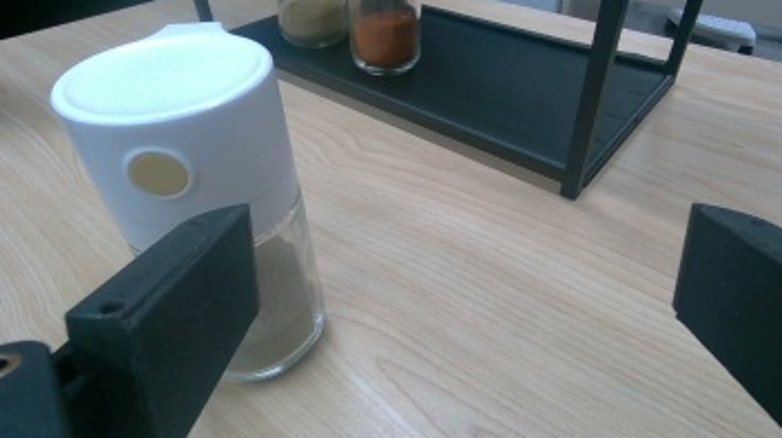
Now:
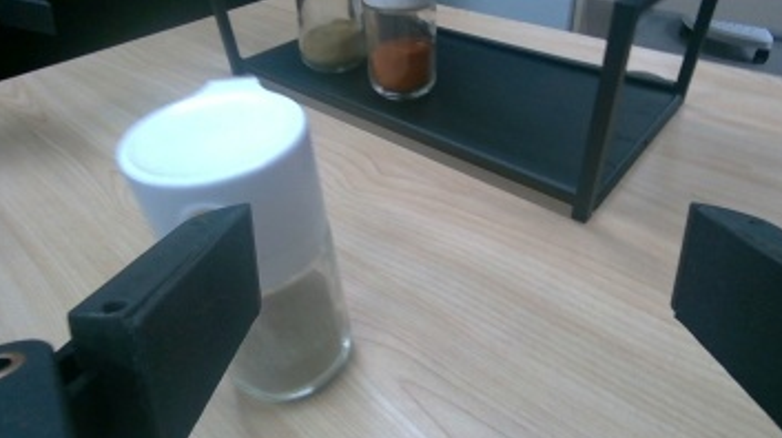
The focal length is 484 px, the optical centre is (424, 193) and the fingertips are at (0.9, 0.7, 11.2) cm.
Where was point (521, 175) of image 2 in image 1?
[509, 152]
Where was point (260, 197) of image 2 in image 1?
[216, 141]
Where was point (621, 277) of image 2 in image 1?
[612, 255]
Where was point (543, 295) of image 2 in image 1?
[531, 272]
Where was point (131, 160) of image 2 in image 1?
[67, 99]
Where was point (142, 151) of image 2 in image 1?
[81, 90]
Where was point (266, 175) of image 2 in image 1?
[224, 115]
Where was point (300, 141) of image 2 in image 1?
[265, 81]
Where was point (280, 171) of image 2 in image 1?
[240, 110]
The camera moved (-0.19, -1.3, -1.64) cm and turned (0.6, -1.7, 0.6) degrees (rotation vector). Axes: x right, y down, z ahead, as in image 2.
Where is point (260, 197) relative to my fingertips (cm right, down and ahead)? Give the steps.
In image 1: (216, 141)
Lens distortion: small
Corrected for the turn = (216, 141) rotated by (-0.6, 1.7, -0.6) degrees = (233, 149)
Disparity in y = 149 − 197 = -48 px
Pixels from centre = 149 − 193 = -44 px
Depth = (focal length × move down − pixels from centre × move ahead) / disparity = (484 × (-1.3) − (-44) × (-1.64)) / (-48) = (-629.2 − 72.16) / (-48) = -701.36 / (-48) = 14.6 cm
Right of the camera = (x − centre x) × depth / focal length = (260 − 424) × 14.6 / 484 = -4.9 cm
Down from the camera = (y − centre y) × depth / focal length = (197 − 193) × 14.6 / 484 = 0.1 cm
Offset = (right, down, depth) − fingertips = (-4.9, 0.1, 14.6) − (0.9, 0.7, 11.2) = (-5.8, -0.6, 3.4) cm
Between the fingers? no
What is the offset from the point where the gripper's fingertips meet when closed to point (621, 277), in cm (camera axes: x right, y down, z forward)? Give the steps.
In image 1: (612, 255)
Lens distortion: small
Corrected for the turn = (612, 255) rotated by (-0.6, 1.7, -0.6) degrees = (630, 259)
Disparity in y = 259 − 277 = -18 px
Pixels from centre = 259 − 193 = 66 px
Depth = (focal length × move down − pixels from centre × move ahead) / disparity = (484 × (-1.3) − 66 × (-1.64)) / (-18) = (-629.2 − (-108.24)) / (-18) = -520.96 / (-18) = 28.9 cm
Right of the camera = (x − centre x) × depth / focal length = (621 − 424) × 28.9 / 484 = 11.8 cm
Down from the camera = (y − centre y) × depth / focal length = (277 − 193) × 28.9 / 484 = 5.0 cm
Offset = (right, down, depth) − fingertips = (11.8, 5.0, 28.9) − (0.9, 0.7, 11.2) = (10.9, 4.3, 17.7) cm
Between the fingers? no
